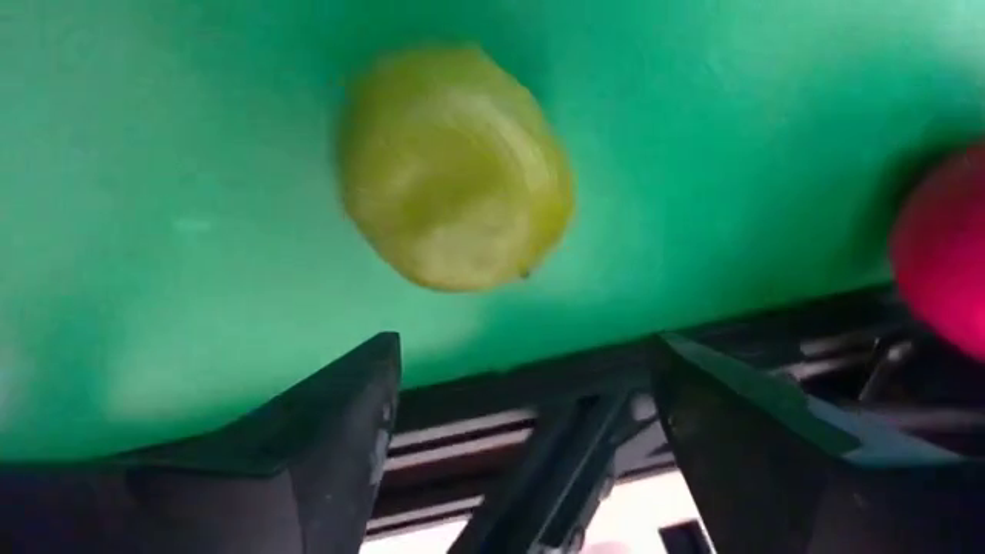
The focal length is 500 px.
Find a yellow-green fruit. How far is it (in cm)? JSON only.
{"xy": [453, 162], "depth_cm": 9.3}
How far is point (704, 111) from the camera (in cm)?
13.4
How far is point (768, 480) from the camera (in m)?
0.07
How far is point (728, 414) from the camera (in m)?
0.08
